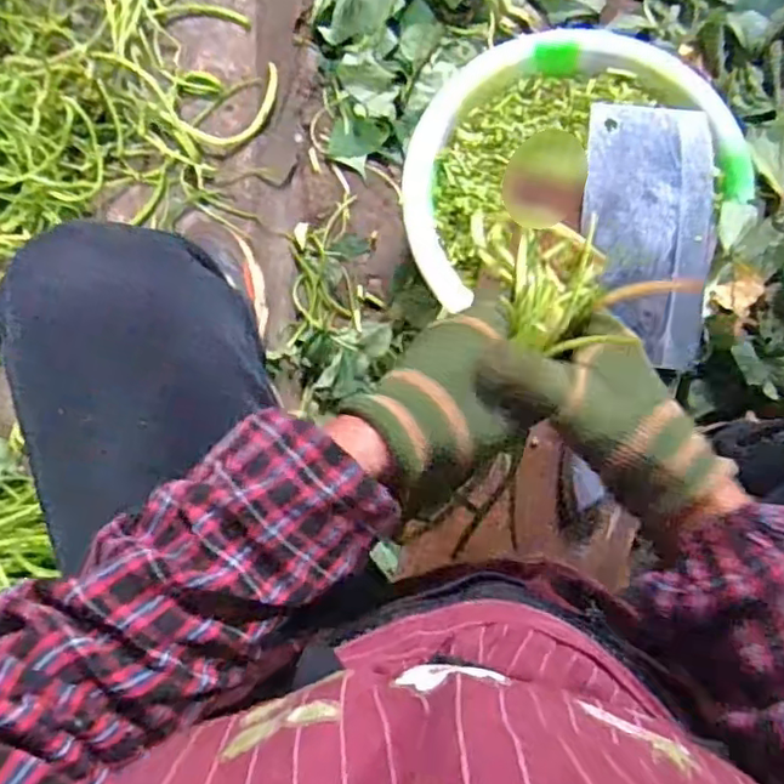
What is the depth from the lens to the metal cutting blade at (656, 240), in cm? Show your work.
Opposite edges: (654, 108), (654, 366)
Physical span across the view ≈ 19.4 cm
Span in pixels = 366 - 108 = 258 px
Focal length ≈ 740 px
Depth = focal length × physical span / span in pixels = 740 × 19.4 / 258 = 55.6 cm
